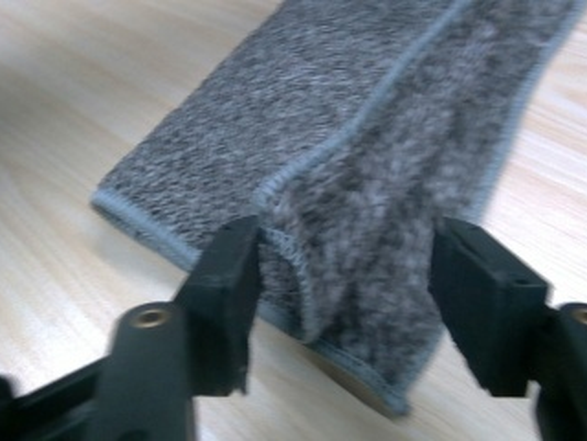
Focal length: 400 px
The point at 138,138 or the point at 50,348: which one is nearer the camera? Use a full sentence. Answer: Checking the point at 138,138 against the point at 50,348, the one with less depth is the point at 50,348.
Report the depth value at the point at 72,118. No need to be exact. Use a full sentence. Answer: The estimated depth of the point at 72,118 from the camera is 0.19 meters.
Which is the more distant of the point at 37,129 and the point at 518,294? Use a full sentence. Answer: Between the point at 518,294 and the point at 37,129, the one that lies farther from the camera is the point at 37,129.
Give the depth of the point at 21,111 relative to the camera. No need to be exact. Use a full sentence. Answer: From where the picture was taken, the point at 21,111 is about 0.20 meters away.
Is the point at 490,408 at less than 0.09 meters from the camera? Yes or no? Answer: No
